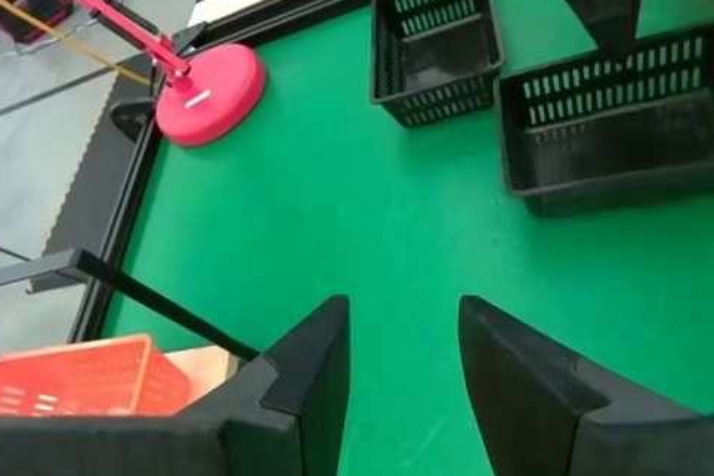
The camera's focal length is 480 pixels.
If you kept only the pixel columns with index above width / 2, would the red-orange basket at pixel (101, 377) still be visible?
=> No.
Which side border of the image, right or left, has less space between it and the red-orange basket at pixel (101, 377)?
=> Left.
Suppose the picture is rotated 270 degrees counterclockwise. Is the black basket at pixel (646, 129) then in the bottom or top half?
=> Bottom.
